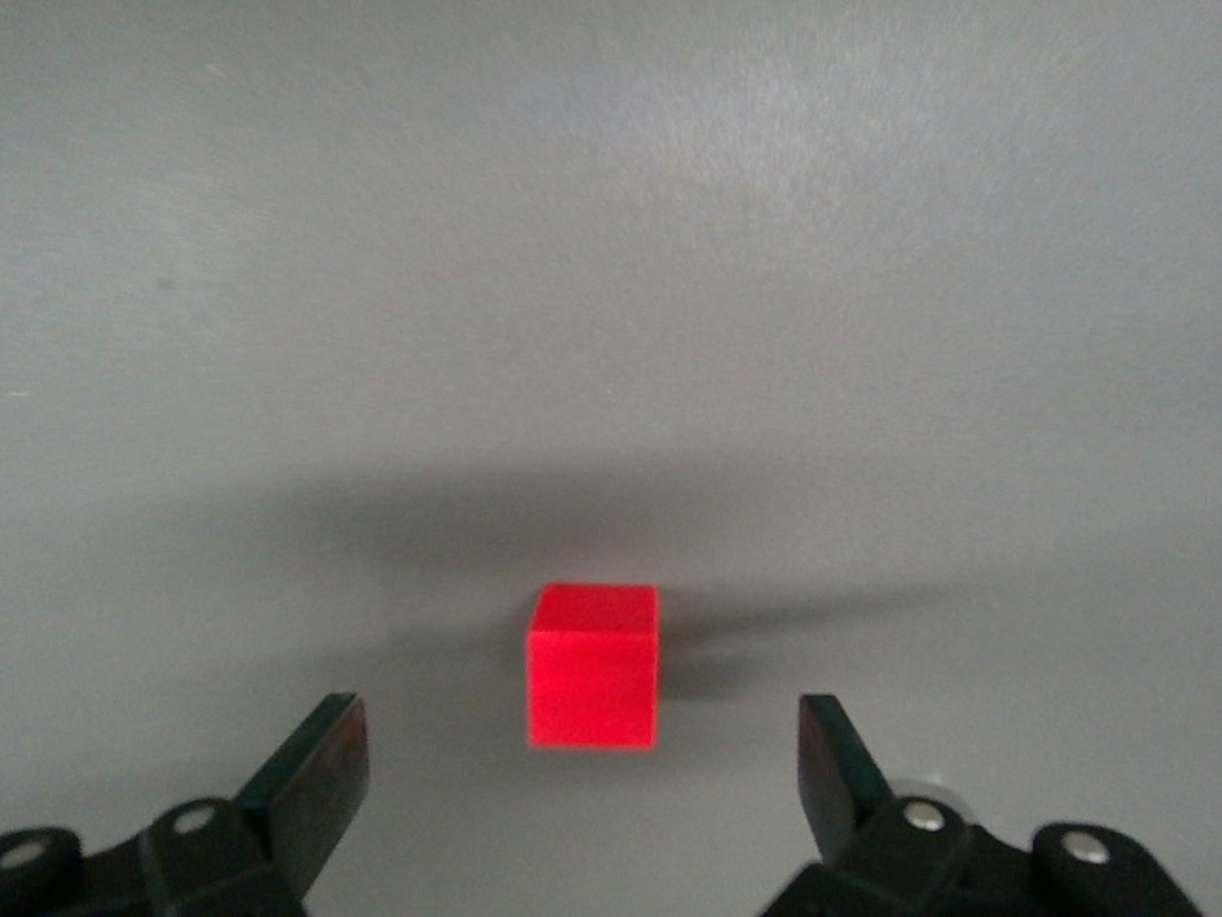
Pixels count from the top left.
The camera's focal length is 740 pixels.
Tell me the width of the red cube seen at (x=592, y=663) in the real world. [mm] roughly 35 mm
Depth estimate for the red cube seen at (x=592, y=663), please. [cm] roughly 19.4 cm
